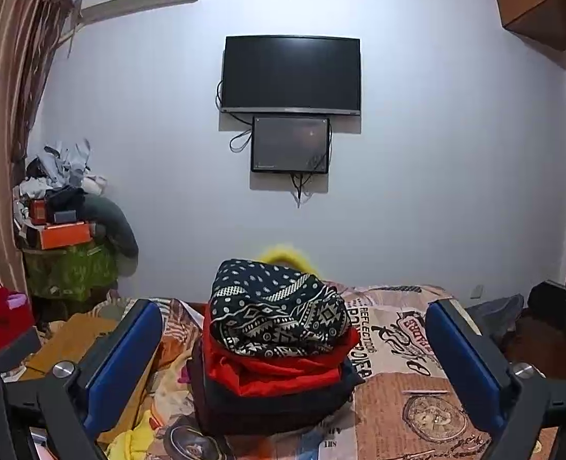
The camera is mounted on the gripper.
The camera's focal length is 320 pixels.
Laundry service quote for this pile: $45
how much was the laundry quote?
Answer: The laundry quote was $45.
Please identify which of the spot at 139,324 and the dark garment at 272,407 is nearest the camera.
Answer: The spot at 139,324.
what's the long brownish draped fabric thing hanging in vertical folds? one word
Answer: Curtain
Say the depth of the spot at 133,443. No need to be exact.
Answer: Approx. 16 inches.
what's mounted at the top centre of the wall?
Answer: It's a flat-screen TV.
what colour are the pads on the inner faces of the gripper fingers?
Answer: The pads are blue.
